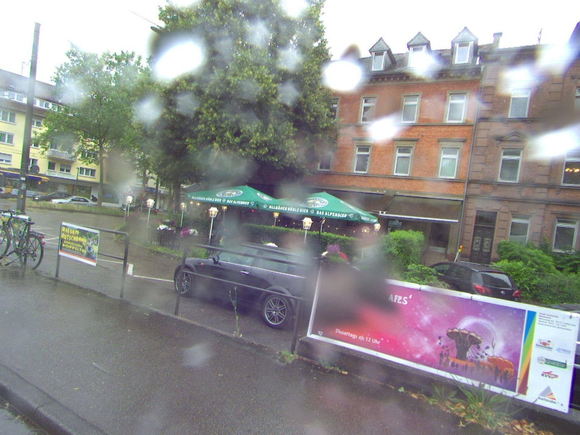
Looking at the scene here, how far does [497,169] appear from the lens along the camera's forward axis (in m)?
22.2

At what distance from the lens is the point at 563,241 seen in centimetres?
2137

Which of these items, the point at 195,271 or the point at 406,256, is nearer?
the point at 195,271

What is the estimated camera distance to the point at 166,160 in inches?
823

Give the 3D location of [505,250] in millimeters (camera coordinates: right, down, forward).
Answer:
(9879, 1477, 17058)

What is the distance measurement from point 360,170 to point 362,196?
7.17 meters

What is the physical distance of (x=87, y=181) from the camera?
178 ft

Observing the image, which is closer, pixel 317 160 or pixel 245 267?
pixel 245 267

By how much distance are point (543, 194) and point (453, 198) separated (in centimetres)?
455

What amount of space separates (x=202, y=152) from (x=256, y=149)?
2916mm

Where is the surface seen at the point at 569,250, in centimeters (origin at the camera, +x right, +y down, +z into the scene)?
(1497, 174, 2007)

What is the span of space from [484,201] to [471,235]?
213 centimetres

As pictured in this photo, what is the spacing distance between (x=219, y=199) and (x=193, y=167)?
6.07 meters

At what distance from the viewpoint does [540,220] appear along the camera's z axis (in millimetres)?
21104

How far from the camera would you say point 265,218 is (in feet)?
95.2

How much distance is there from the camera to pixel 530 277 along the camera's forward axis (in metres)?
15.2

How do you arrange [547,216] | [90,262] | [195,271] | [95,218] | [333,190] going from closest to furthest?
[90,262] < [195,271] < [547,216] < [333,190] < [95,218]

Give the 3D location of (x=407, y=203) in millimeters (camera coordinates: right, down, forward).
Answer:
(7519, -852, 23508)

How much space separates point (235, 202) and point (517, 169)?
694 inches

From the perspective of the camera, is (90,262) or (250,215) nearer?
(90,262)

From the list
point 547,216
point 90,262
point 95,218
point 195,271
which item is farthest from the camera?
point 95,218

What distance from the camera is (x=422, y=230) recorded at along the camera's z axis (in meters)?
23.9

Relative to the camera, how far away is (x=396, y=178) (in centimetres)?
2472
